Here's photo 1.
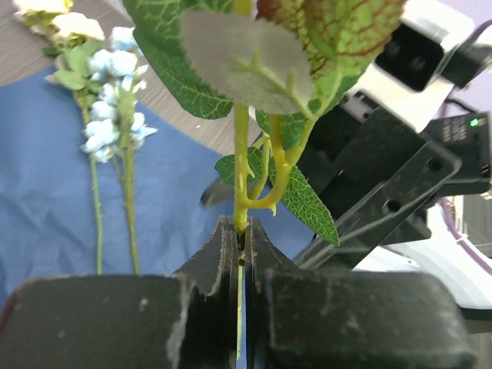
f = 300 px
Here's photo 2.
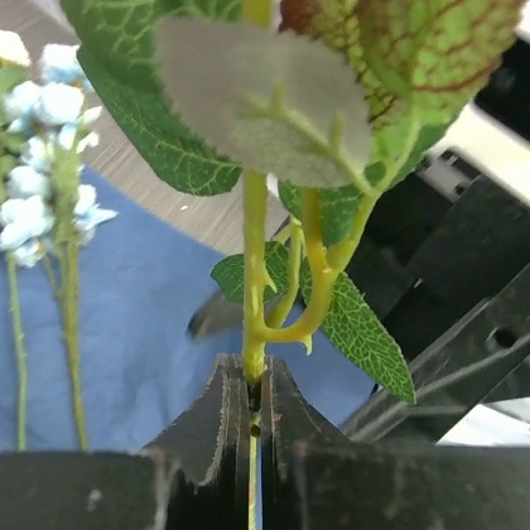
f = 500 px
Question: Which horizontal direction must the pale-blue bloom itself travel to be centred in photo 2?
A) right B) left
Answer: A

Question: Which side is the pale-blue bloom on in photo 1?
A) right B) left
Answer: B

